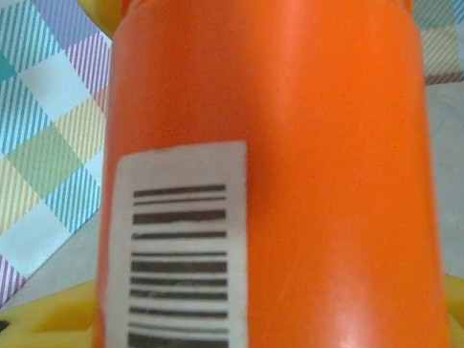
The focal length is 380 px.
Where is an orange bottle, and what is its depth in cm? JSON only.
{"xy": [267, 36], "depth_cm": 5.0}
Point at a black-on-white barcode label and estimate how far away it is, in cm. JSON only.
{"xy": [177, 245], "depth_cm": 4.9}
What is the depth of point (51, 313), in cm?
6.5
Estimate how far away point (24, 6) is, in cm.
57.9
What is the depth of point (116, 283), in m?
0.053
